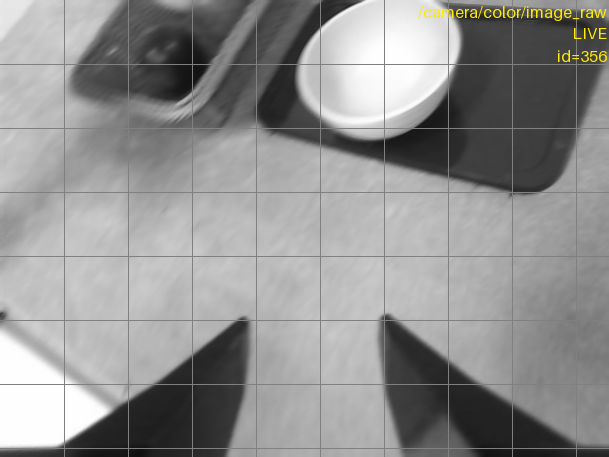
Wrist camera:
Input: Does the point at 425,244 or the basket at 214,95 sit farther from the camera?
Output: Checking the point at 425,244 against the basket at 214,95, the farther from the camera turns out to be the basket at 214,95.
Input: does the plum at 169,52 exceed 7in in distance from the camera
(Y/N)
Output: Y
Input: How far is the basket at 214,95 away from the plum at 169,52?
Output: The distance separating the basket at 214,95 and the plum at 169,52 is roughly 3.0in.
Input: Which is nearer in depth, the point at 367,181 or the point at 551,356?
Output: When the point at 367,181 and the point at 551,356 are compared by distance to the camera, the closer is the point at 551,356.
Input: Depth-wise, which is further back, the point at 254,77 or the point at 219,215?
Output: Of the point at 254,77 and the point at 219,215, the more remote from the camera is the point at 254,77.
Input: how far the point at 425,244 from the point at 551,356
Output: The 3D distance between the point at 425,244 and the point at 551,356 comes to 4.1in.
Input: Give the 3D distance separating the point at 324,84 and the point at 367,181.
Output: From the point at 324,84 to the point at 367,181 it is 3.6in.
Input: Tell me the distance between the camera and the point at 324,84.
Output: The distance from the camera to the point at 324,84 is 14.2in.
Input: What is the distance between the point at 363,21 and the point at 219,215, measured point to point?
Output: The distance separating the point at 363,21 and the point at 219,215 is roughly 8.2in.
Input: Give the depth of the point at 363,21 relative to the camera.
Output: Relative to the camera, the point at 363,21 sits at a depth of 14.4in.
